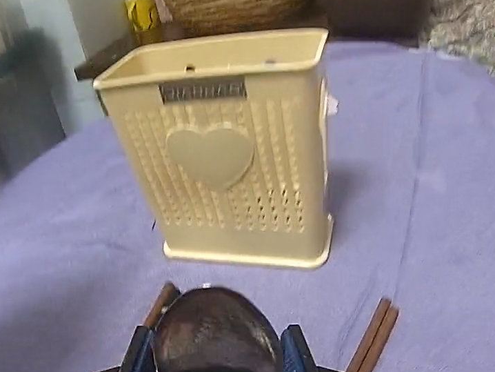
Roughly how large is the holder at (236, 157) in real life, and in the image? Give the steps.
Real span ≈ 16.7 cm
Edges: (210, 38), (216, 261)
Apparent span = √((216 - 210)² + (261 - 38)²) = 223 px
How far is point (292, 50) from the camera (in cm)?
26.0
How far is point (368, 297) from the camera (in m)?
0.273
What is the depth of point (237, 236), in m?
0.309
